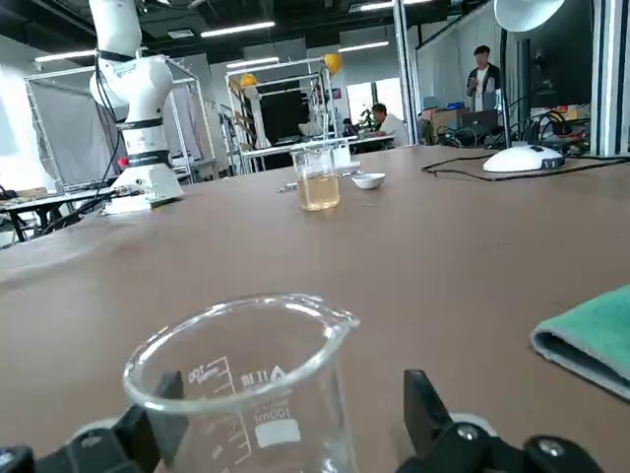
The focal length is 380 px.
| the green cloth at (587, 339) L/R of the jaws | Right |
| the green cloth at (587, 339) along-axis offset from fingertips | 2 cm |
